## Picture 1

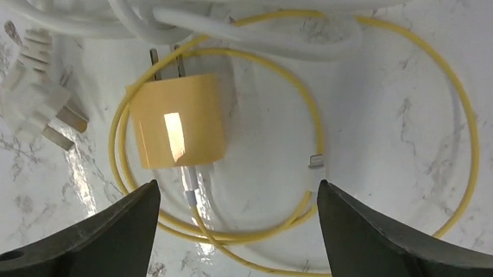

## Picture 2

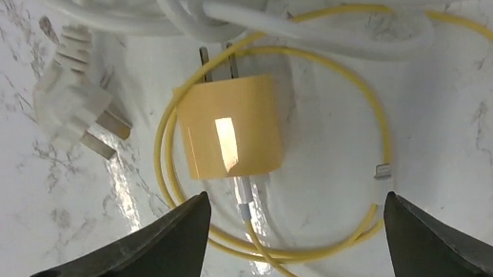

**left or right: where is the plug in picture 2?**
Left.

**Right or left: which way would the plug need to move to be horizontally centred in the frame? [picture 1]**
Right.

